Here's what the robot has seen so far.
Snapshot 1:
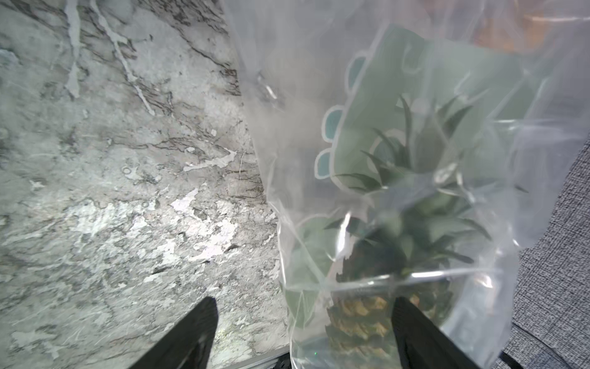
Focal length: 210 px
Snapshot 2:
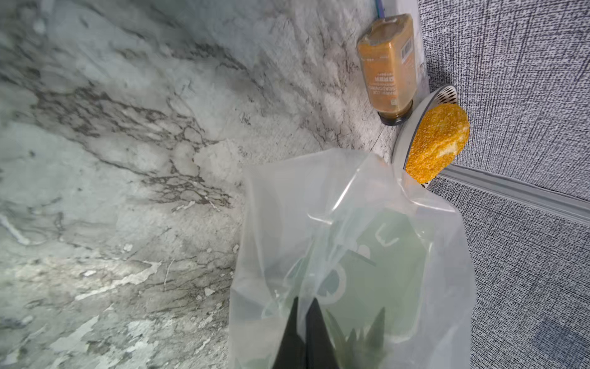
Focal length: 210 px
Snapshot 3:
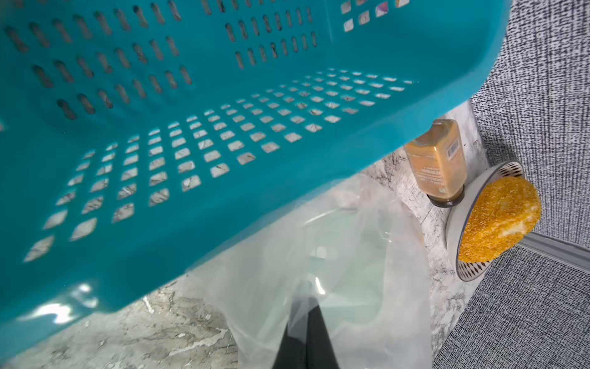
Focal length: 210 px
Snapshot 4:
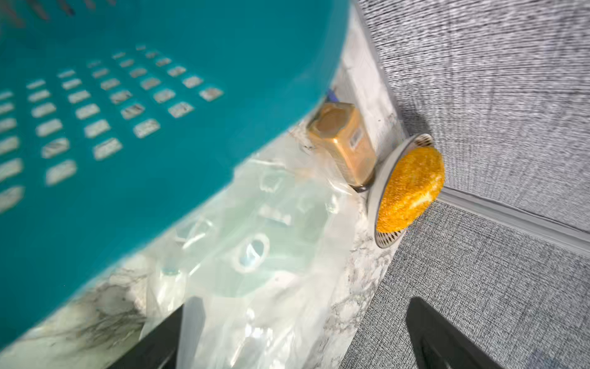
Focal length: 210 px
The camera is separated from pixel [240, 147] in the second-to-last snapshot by 8.6 centimetres.
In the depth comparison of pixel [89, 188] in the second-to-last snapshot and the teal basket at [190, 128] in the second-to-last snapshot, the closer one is pixel [89, 188] in the second-to-last snapshot.
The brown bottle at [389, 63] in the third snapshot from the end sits 21.1 centimetres from the camera.
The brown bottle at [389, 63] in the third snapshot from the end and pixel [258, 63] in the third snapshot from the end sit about 13.7 centimetres from each other.
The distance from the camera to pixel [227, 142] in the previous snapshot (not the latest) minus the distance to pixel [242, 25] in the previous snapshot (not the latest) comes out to -4.9 centimetres.
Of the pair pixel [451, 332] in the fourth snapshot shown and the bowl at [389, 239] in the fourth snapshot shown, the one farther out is the bowl at [389, 239] in the fourth snapshot shown.
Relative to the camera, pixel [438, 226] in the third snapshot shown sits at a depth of 33.5 centimetres.
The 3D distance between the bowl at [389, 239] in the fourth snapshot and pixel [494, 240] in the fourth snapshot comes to 36.4 centimetres.
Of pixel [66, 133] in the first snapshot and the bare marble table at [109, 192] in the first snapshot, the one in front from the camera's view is pixel [66, 133] in the first snapshot.
